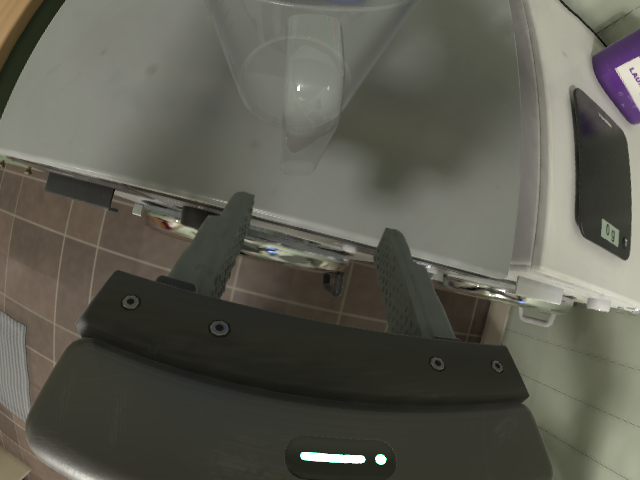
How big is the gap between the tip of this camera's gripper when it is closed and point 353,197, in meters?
0.09

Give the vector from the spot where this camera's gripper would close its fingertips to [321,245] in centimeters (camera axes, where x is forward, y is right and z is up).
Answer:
(54.9, 0.5, -1.9)

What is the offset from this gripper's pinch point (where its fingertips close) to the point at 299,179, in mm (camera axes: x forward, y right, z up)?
(77, -14, 41)

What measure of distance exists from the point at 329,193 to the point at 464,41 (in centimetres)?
24.8

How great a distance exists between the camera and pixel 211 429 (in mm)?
38

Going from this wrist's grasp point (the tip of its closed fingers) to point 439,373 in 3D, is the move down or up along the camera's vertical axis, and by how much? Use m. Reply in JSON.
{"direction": "down", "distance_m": 0.038}

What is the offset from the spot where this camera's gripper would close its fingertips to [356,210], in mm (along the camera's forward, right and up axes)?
(82, 30, 17)

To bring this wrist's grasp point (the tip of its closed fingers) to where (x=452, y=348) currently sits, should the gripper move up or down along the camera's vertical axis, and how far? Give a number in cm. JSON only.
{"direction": "down", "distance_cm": 3.5}

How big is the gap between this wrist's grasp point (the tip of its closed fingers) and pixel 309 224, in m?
0.08

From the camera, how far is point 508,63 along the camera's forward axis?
0.27 m

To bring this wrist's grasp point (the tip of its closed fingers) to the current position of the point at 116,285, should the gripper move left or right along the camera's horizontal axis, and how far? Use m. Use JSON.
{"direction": "left", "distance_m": 0.045}

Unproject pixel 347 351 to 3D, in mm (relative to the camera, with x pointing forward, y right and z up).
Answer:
(61, 6, -24)

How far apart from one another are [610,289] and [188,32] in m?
0.62

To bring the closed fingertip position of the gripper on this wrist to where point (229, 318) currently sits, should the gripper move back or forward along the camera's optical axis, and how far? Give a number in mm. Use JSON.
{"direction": "back", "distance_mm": 92}

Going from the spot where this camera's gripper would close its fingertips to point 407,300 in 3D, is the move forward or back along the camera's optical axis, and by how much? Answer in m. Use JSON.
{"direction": "back", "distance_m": 0.045}

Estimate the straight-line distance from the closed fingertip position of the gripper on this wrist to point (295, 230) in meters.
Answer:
0.11

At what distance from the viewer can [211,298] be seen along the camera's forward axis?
63mm

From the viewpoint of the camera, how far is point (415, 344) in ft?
0.22

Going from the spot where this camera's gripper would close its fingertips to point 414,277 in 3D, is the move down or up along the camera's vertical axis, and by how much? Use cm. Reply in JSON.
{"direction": "down", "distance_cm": 2.2}
